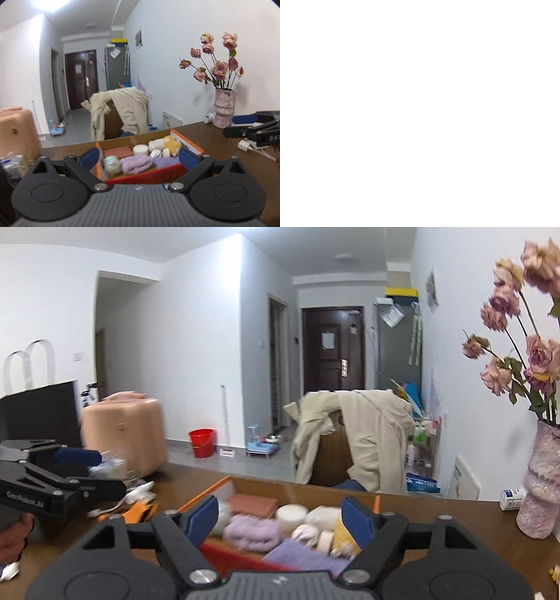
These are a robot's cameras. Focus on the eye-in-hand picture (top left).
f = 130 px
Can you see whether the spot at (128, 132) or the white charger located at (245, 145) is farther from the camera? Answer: The spot at (128, 132).
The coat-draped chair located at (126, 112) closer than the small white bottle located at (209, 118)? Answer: No.
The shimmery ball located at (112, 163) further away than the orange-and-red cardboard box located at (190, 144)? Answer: No.
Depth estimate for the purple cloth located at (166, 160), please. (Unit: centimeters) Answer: 40.9 centimeters.
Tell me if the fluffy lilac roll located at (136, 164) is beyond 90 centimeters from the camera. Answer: No.
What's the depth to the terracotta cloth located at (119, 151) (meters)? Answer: 0.491 meters.
